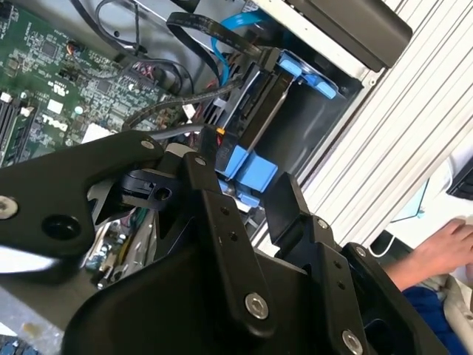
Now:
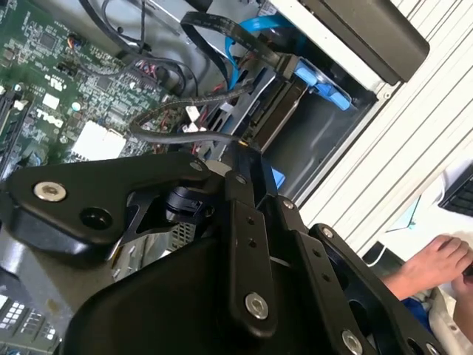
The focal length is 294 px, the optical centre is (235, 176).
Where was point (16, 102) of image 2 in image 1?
[23, 109]
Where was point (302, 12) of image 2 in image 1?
[282, 7]
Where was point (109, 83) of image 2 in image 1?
[108, 86]
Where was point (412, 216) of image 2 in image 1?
[420, 203]
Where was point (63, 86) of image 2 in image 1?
[66, 92]
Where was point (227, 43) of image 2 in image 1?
[212, 40]
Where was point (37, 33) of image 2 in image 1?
[38, 42]
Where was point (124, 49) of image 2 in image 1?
[121, 52]
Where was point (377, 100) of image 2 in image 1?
[362, 87]
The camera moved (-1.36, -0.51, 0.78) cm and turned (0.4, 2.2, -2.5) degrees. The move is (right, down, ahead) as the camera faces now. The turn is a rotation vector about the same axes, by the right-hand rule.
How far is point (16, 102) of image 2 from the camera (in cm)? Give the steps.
Match in image 1: (23, 109)
Lens distortion: small
Corrected for the turn = (23, 109) rotated by (-0.4, -2.2, 2.5) degrees = (9, 100)
Shift in x = 9 - 16 = -7 px, too small to triangulate
Depth by eye ≈ 28.0 cm
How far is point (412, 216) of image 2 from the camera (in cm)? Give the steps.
Match in image 1: (420, 203)
Lens distortion: small
Corrected for the turn = (420, 203) rotated by (-0.4, -2.2, 2.5) degrees = (403, 212)
Shift in x = 403 - 412 = -9 px, too small to triangulate
Depth by eye ≈ 60.8 cm
